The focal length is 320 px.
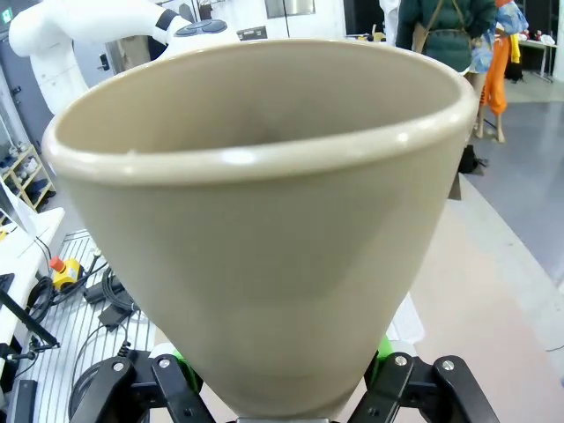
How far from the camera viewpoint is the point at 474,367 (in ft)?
1.188

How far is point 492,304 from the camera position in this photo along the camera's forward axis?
42.7 centimetres

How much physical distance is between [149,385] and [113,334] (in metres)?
0.701

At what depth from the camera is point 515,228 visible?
5.089 ft

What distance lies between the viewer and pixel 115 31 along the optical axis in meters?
0.428

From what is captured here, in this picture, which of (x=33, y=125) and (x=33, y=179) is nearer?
(x=33, y=179)

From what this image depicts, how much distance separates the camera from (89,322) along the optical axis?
2.234 ft

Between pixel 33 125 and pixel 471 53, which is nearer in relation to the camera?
pixel 471 53

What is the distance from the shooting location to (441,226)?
1.866 feet

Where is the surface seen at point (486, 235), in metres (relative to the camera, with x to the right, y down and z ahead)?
(1.137, 0.070, 1.559)

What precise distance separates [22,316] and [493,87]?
9.612 ft

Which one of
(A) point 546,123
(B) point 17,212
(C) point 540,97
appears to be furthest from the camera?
(C) point 540,97

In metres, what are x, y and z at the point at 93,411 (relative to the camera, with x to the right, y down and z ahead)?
(-0.052, 0.052, 0.067)

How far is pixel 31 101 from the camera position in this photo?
3101 millimetres

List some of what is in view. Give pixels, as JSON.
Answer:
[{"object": "cup", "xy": [265, 221]}]

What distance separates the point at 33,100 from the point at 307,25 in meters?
3.667

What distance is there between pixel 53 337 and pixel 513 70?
5.070 meters

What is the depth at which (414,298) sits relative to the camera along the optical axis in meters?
0.467
